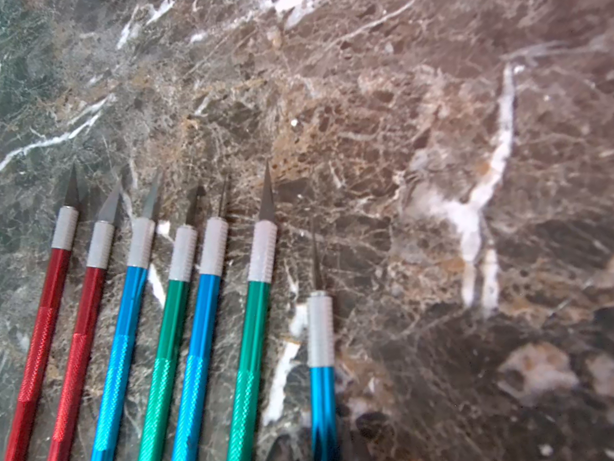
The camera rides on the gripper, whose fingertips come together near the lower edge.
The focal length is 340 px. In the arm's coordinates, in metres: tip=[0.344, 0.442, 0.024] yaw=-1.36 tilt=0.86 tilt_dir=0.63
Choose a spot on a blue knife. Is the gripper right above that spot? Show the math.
Blue knife: at (320, 394)
Where the gripper would land: (320, 446)
Offset right in the image ≈ 0.001 m
Offset up in the image ≈ 0.013 m
Image right, in the arm's axes = (cos(yaw), sin(yaw)) = (cos(-1.36), sin(-1.36)) = (0.209, -0.978)
Image up, in the arm's axes = (-sin(yaw), cos(yaw)) = (0.978, 0.209)
Move = offset right × image right + offset up × image up = 0.001 × (0.209, -0.978) + 0.013 × (0.978, 0.209) = (0.013, 0.002) m
New position = tip + move = (0.344, 0.442) + (0.013, 0.002) = (0.357, 0.444) m
Distance to move = √(0.013² + 0.002²) = 0.013 m
Lined up (within 0.02 m)? 0.013 < 0.02, so yes
